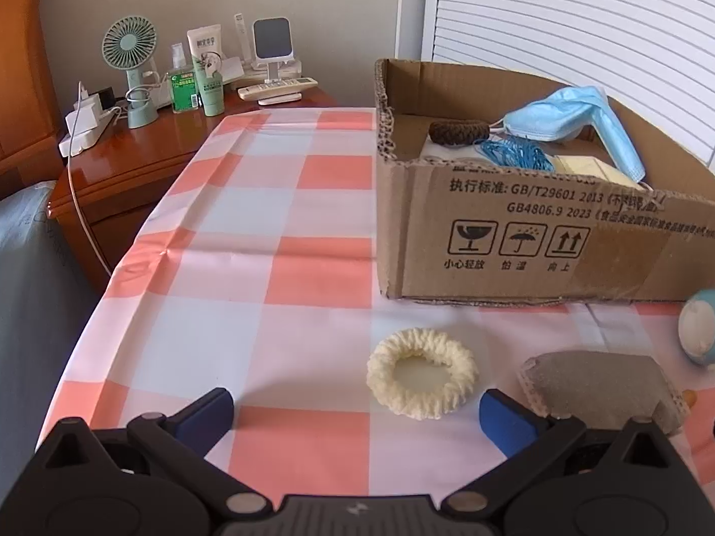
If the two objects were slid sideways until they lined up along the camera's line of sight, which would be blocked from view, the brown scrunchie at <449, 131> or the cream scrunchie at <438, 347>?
The brown scrunchie

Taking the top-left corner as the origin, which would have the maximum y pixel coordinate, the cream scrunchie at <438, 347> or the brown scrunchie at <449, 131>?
The cream scrunchie

